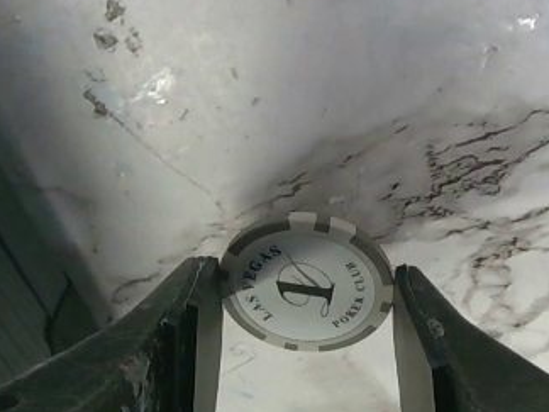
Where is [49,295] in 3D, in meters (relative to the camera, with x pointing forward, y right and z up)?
(0.165, -0.053, -0.021)

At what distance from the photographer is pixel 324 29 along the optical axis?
5.28 inches

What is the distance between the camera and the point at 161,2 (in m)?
0.136

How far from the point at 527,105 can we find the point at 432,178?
0.090 feet

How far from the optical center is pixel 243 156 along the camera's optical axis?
0.512 ft

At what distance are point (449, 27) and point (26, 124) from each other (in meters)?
0.098

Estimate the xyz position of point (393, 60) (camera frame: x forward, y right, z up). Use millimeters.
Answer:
(136, 25, 30)

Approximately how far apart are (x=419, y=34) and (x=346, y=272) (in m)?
0.053

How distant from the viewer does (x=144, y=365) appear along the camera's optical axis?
0.092 m

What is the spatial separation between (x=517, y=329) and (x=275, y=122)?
0.090 m

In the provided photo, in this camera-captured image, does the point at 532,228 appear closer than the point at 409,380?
No

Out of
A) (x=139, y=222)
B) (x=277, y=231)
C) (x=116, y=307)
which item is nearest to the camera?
(x=277, y=231)

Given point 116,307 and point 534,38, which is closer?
point 534,38

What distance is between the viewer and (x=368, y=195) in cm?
15.8

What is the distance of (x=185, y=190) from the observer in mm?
165

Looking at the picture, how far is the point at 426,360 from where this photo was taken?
88 mm

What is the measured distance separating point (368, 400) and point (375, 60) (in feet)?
0.375

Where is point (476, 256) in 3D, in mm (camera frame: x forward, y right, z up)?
(164, 51, -13)

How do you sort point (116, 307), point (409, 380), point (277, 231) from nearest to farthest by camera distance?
point (409, 380) → point (277, 231) → point (116, 307)

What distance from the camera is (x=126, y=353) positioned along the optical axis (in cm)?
9.6

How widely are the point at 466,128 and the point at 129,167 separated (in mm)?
80

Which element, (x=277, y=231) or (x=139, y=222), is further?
(x=139, y=222)

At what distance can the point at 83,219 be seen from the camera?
0.575ft
